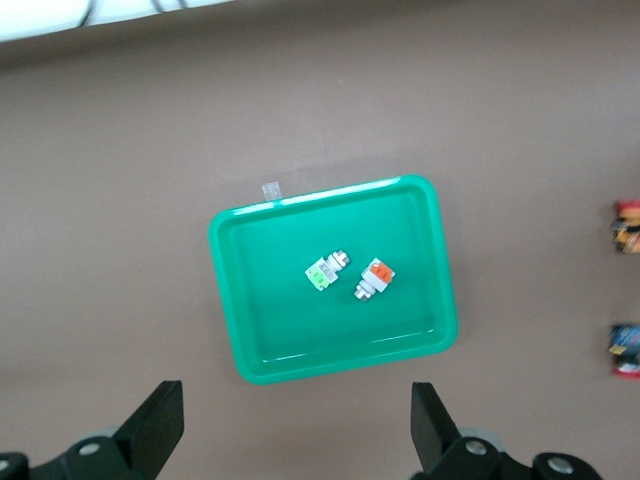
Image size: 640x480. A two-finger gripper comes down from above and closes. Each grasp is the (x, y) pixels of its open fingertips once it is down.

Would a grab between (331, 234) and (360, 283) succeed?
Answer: No

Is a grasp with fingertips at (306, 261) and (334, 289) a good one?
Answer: Yes

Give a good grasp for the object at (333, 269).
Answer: [[316, 252], [341, 284]]

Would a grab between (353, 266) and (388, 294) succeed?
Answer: Yes

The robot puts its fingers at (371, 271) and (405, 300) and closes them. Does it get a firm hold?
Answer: No

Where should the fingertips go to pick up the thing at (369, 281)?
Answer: [[356, 268], [386, 292]]

